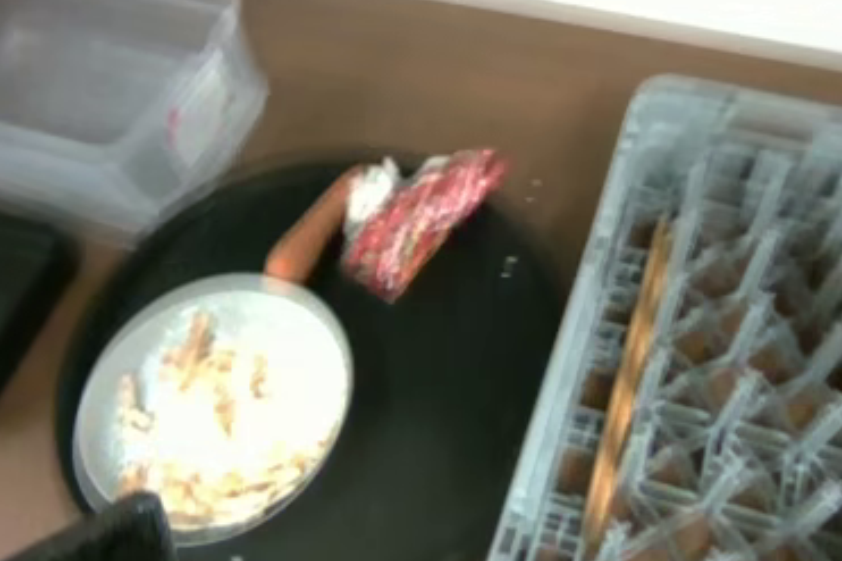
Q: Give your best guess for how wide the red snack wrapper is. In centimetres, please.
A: 5.3 centimetres
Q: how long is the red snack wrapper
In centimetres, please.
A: 13.6 centimetres
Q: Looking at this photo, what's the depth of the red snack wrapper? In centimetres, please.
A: 56.3 centimetres
